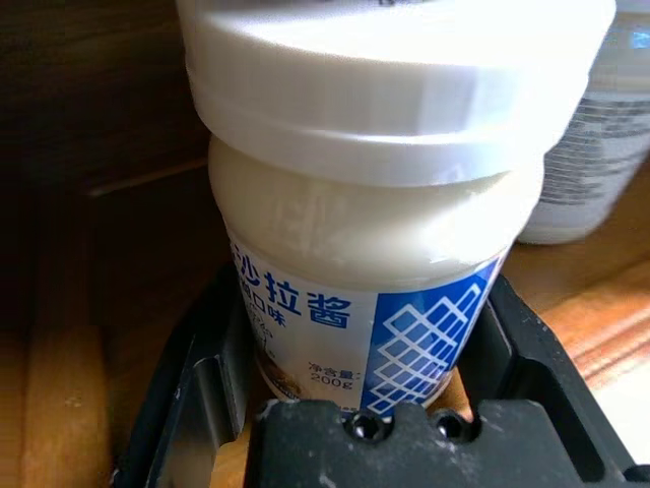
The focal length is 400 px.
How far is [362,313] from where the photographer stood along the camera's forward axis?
0.06m

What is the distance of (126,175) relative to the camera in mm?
175

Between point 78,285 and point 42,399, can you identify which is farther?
point 78,285

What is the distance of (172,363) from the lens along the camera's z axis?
6.9 centimetres

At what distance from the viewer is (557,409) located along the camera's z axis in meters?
0.07

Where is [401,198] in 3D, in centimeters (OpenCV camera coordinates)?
(1.0, -0.6, 5.3)

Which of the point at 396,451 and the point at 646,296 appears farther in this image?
the point at 646,296

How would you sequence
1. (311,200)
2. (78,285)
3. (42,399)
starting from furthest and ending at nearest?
(78,285)
(42,399)
(311,200)

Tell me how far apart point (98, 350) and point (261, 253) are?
8.6cm

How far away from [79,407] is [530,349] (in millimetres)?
109

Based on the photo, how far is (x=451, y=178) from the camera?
51mm

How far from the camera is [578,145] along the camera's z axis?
0.11 metres

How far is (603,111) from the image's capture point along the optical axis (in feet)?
0.34

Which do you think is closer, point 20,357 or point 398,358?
point 398,358

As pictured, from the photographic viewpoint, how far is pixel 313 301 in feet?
0.20

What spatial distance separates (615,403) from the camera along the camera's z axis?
9.8cm

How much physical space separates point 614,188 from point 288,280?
120 millimetres

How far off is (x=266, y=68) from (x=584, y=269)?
13.1 cm

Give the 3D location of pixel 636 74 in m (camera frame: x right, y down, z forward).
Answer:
(0.077, -0.042, 0.097)

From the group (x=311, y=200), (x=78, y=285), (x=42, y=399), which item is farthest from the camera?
(x=78, y=285)

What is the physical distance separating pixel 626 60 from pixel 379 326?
0.304 feet

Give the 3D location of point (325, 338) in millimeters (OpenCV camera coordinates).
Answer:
(0, 16, 68)
